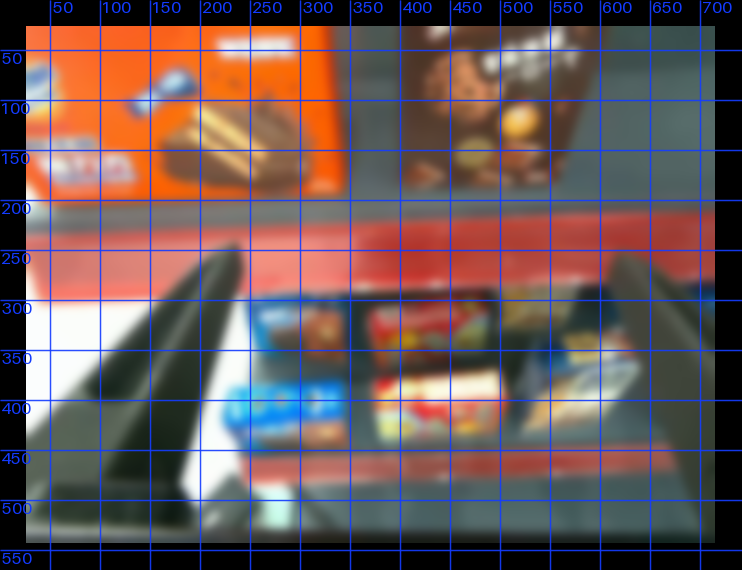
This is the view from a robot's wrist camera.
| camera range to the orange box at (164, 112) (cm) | 23.1 |
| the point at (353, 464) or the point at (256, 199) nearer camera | point at (256, 199) |
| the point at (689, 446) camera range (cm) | 8.6 |
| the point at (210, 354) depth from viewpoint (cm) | 10.6 |
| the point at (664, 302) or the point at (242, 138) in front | point at (664, 302) |
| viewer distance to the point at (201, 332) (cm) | 10.1 |
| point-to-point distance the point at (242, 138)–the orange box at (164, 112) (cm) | 3.7 |
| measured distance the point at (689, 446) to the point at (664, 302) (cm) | 2.9 |
